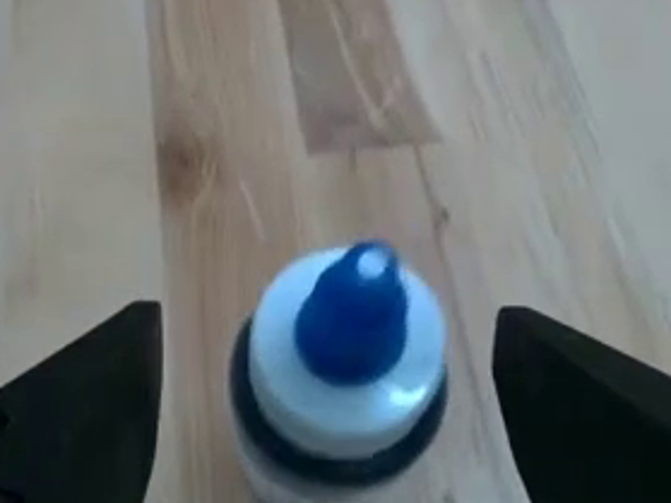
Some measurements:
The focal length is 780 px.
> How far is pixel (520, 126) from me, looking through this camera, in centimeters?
The camera is 24 cm from pixel (520, 126).
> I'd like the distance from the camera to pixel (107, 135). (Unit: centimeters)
Maybe 23 cm.
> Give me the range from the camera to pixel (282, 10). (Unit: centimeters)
Estimated at 25 cm.
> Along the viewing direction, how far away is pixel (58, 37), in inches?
Estimated at 10 in.
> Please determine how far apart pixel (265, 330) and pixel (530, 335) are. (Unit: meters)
0.03 m or so.
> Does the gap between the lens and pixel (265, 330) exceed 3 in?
Yes.
